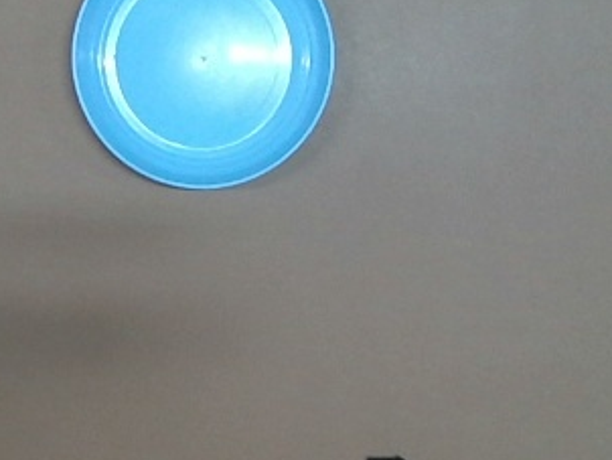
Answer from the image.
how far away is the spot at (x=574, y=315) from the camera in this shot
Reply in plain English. In this image, the depth of the spot at (x=574, y=315) is roughly 26.1in.
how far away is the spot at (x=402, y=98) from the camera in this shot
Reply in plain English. In this image, the depth of the spot at (x=402, y=98) is roughly 24.5in.
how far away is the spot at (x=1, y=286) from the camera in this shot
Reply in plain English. In this image, the depth of the spot at (x=1, y=286) is roughly 23.9in.
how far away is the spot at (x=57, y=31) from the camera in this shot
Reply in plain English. In this image, the depth of the spot at (x=57, y=31) is roughly 23.1in.
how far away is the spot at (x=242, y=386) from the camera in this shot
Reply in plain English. In this image, the depth of the spot at (x=242, y=386) is roughly 25.2in.
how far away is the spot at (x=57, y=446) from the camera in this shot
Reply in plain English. In this image, the depth of the spot at (x=57, y=446) is roughly 24.8in.
